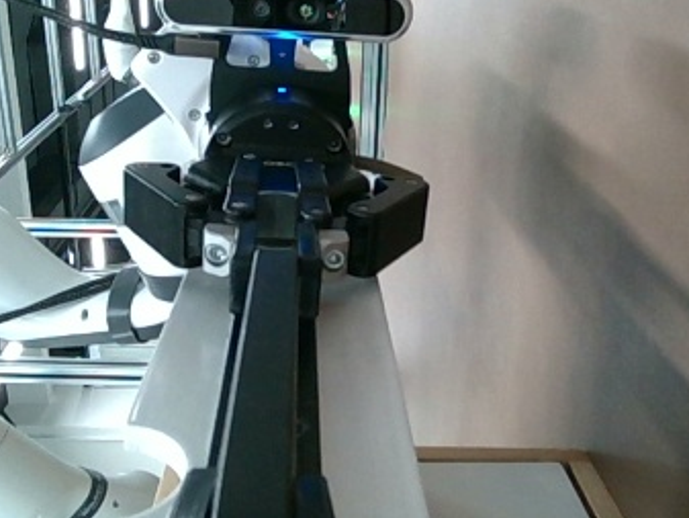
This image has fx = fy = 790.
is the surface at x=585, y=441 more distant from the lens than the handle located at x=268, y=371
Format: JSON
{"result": true}
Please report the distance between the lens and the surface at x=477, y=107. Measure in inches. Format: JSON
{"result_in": 26.0}
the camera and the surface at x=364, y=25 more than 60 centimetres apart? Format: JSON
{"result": false}
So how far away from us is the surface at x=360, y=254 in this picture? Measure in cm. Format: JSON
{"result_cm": 27.8}
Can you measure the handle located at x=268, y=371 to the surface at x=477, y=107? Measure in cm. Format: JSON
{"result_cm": 52.4}
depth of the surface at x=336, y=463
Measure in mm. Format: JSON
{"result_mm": 192}
